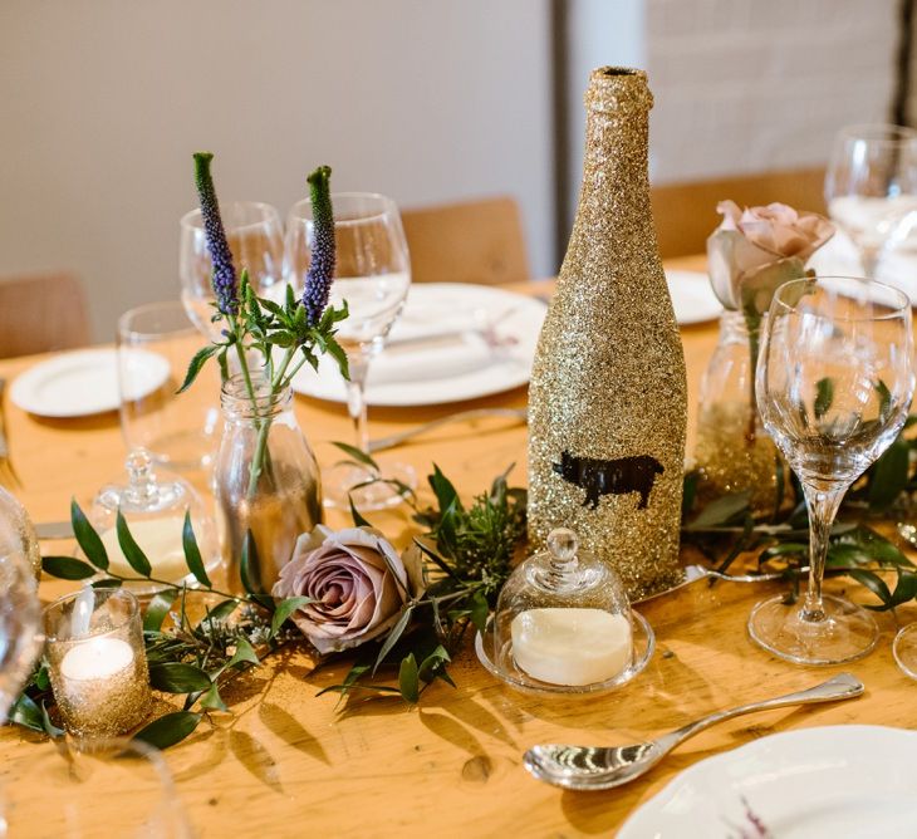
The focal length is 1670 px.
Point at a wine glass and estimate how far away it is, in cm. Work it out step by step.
Location: (828, 435)
Edge pixels: (809, 661), (843, 280)
Size in pixels = sqrt((843 - 809)^2 + (661 - 280)^2) = 383 px
Physical size: about 19.5 cm
Depth = focal length * physical size / size in pixels = 1670 * 19.5 / 383 = 85.0 cm
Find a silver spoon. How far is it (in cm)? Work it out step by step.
Location: (653, 751)
Edge pixels: (535, 776), (862, 683)
Size in pixels = sqrt((862 - 535)^2 + (776 - 683)^2) = 340 px
Physical size: about 16.0 cm
Depth = focal length * physical size / size in pixels = 1670 * 16.0 / 340 = 78.6 cm
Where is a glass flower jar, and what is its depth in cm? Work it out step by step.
Location: (264, 477)
Edge pixels: (259, 374), (266, 590)
Size in pixels = sqrt((266 - 259)^2 + (590 - 374)^2) = 216 px
Physical size: about 11.6 cm
Depth = focal length * physical size / size in pixels = 1670 * 11.6 / 216 = 89.7 cm
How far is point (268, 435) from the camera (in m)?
0.89
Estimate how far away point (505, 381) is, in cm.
121.3
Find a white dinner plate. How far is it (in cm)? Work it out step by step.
Location: (444, 348)
Edge pixels: (295, 391), (542, 315)
Size in pixels = sqrt((542 - 295)^2 + (391 - 315)^2) = 258 px
Physical size: about 19.6 cm
Depth = focal length * physical size / size in pixels = 1670 * 19.6 / 258 = 126.9 cm
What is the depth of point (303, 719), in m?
0.84
